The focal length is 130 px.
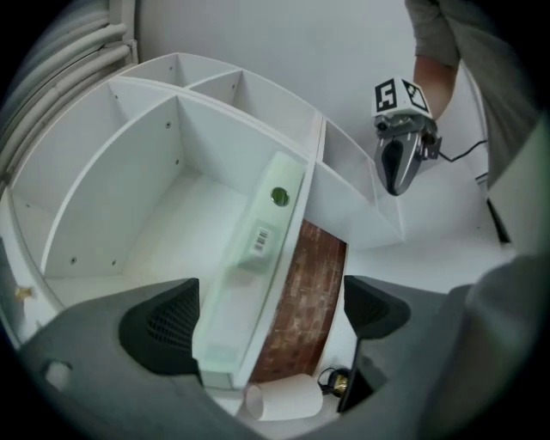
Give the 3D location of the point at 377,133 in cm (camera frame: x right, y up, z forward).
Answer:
(20.3, 16.9, 19.3)

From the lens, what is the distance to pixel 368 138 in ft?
1.79

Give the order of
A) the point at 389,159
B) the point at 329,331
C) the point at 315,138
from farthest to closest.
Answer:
the point at 329,331, the point at 315,138, the point at 389,159

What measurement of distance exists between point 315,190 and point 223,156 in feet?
0.80

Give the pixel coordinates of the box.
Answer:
(250,276)

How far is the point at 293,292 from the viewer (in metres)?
0.45

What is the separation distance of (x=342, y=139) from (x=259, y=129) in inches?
14.72

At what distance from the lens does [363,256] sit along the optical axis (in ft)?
1.60

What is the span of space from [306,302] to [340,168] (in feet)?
1.90

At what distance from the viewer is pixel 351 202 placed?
1.063 feet

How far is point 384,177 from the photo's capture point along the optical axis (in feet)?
0.61

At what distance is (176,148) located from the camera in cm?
26.6

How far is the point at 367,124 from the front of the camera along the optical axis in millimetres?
486

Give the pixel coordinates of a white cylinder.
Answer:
[284, 400]

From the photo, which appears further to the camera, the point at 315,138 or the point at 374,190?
the point at 374,190

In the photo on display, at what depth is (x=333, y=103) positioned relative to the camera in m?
0.48

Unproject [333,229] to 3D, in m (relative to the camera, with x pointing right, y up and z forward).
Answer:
(0.223, -0.048, 0.477)

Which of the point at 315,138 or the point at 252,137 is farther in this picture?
the point at 315,138

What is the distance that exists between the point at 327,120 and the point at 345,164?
0.651ft
